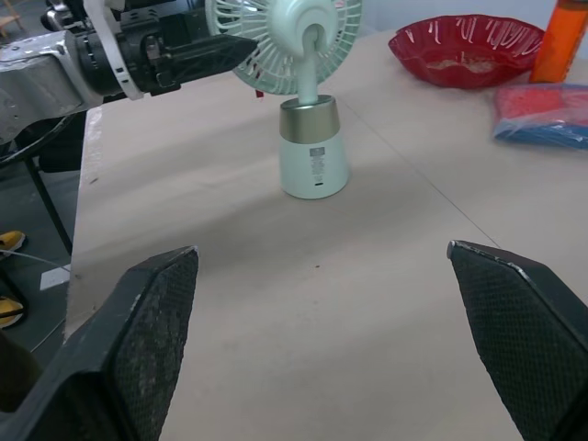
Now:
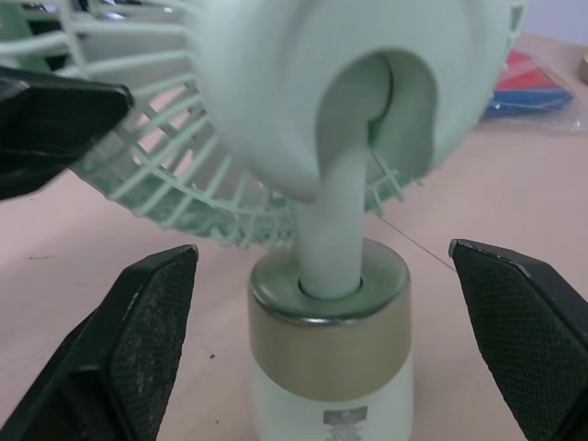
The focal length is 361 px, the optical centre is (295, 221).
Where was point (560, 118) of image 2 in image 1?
out of view
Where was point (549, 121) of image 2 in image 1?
out of view
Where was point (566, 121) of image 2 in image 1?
out of view
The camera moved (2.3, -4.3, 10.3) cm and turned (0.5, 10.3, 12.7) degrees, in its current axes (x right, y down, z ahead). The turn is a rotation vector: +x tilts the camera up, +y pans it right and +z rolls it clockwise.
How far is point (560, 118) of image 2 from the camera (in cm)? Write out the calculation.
Same point in image 1: out of view, so can't triangulate
Depth ≈ 34.2 cm
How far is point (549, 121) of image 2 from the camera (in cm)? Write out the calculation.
Same point in image 1: out of view, so can't triangulate
Depth ≈ 34.1 cm
